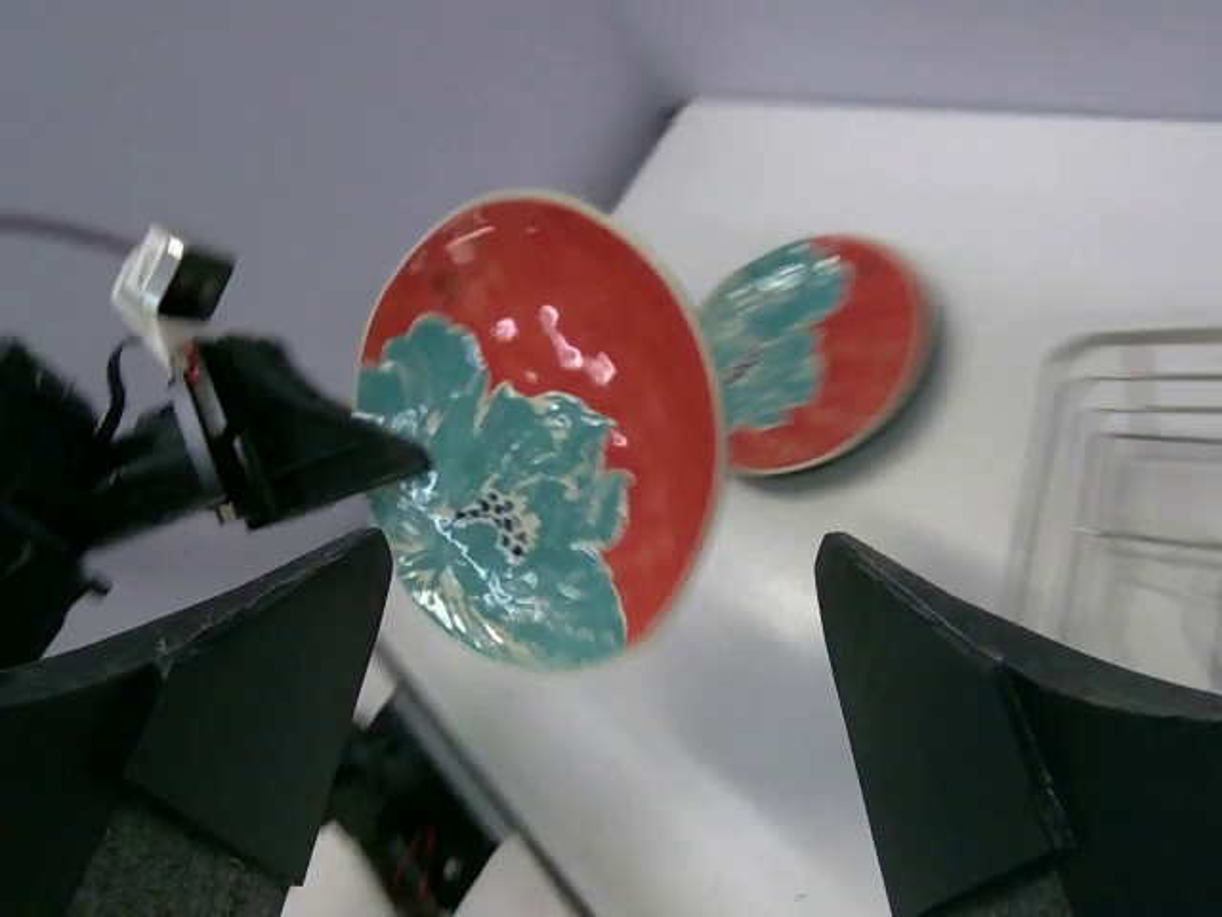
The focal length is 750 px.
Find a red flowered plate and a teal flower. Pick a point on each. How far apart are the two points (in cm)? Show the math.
Red flowered plate: pixel (531, 352), depth: about 34.5 cm
Teal flower: pixel (499, 535), depth: about 36.1 cm
Offset in the image plane: about 8.8 cm
Depth offset = 36.1 - 34.5 = 1.6 cm
Distance = sqrt(offset in the image plane^2 + depth offset^2) = sqrt(8.8^2 + 1.6^2) = 8.9 cm
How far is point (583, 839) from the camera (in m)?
0.551
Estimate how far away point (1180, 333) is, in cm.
46.6
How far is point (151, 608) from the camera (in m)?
0.739
